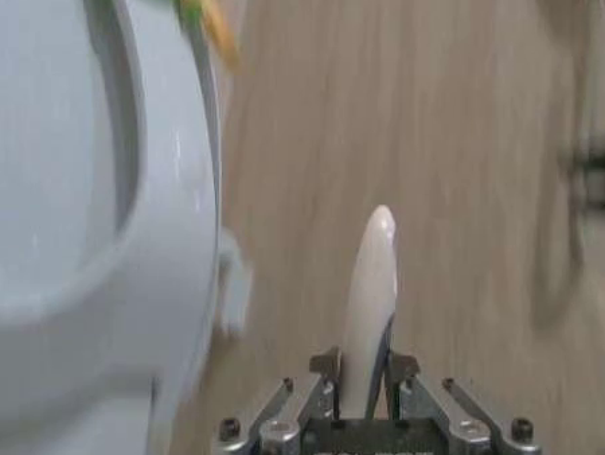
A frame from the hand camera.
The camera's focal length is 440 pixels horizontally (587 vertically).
Q: Which has the larger distance to the camera, the spot at pixel (230, 241) or the toilet brush near (369, 294)?
A: It's the spot at pixel (230, 241).
Q: If you stretched a string from the spot at pixel (188, 346) straight to the toilet brush near (369, 294), how long would it be? Report lengths in cm.
A: 30 centimeters
Q: Between the spot at pixel (414, 96) and the spot at pixel (188, 346), what's closest to the camera?
A: The nearer one is the spot at pixel (188, 346).
